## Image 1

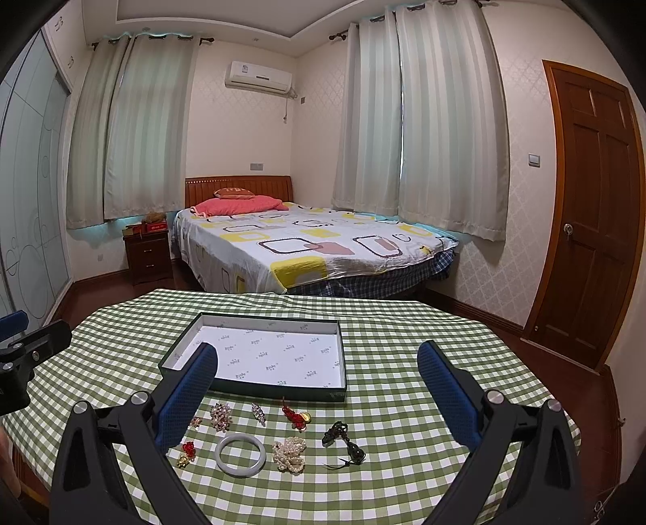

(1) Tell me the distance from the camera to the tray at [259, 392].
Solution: Its depth is about 35.8 centimeters.
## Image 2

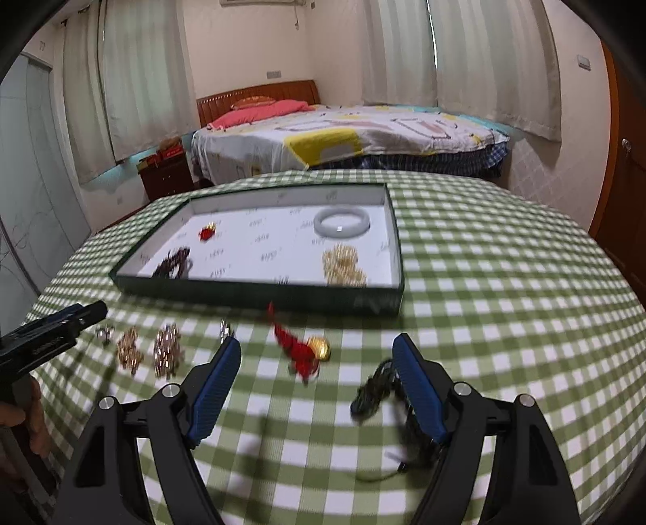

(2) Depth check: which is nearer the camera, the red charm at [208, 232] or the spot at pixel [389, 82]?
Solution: The red charm at [208, 232] is the nearer one.
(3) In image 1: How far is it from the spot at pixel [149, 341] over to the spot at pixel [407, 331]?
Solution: Approximately 61.7 centimeters.
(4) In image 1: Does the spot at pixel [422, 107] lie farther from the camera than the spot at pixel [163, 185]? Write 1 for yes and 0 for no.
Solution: 0
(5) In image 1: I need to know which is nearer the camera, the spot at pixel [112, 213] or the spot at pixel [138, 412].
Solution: I'd say the spot at pixel [138, 412].
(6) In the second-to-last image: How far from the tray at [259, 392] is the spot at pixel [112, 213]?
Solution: Approximately 244.5 centimeters.
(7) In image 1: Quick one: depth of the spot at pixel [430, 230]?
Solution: That's 171.8 centimeters.
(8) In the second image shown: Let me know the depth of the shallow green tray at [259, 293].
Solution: Approximately 18.9 centimeters.
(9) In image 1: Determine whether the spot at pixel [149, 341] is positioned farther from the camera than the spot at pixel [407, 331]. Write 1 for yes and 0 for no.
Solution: 0
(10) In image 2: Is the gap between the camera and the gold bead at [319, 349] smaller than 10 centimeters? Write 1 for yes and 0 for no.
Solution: 0
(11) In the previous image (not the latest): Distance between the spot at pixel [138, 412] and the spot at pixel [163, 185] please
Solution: Roughly 267.1 centimeters in a straight line.
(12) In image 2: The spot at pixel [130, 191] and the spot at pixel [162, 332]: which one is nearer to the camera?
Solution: The spot at pixel [162, 332] is nearer.
